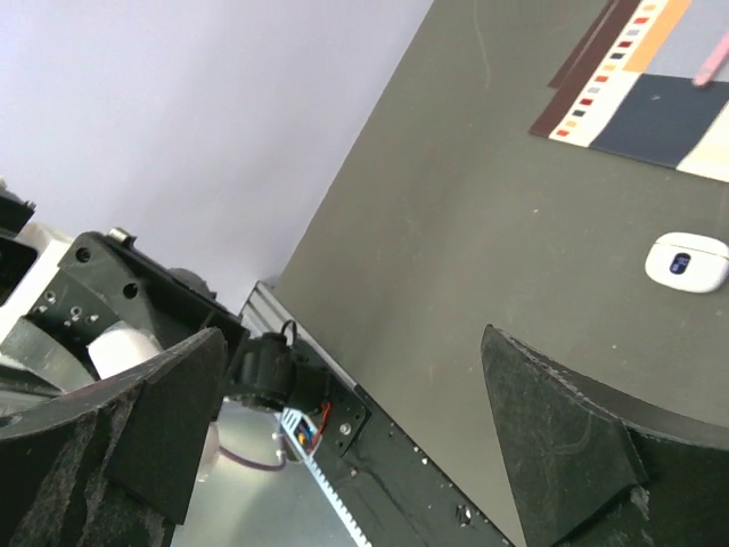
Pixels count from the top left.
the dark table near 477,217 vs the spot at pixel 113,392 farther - The dark table near 477,217
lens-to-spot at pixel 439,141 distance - 63.6 cm
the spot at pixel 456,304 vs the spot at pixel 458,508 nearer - The spot at pixel 458,508
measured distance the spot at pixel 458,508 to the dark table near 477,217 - 31.9 cm
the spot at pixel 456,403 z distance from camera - 47.1 cm
